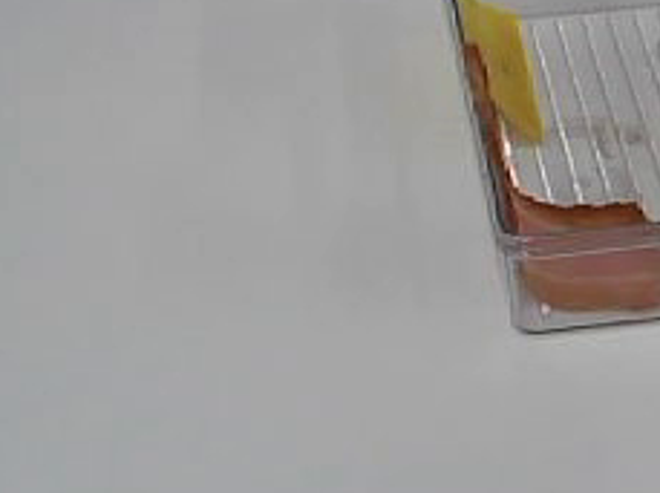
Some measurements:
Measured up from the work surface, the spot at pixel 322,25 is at 0cm.
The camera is 36cm above the work surface.
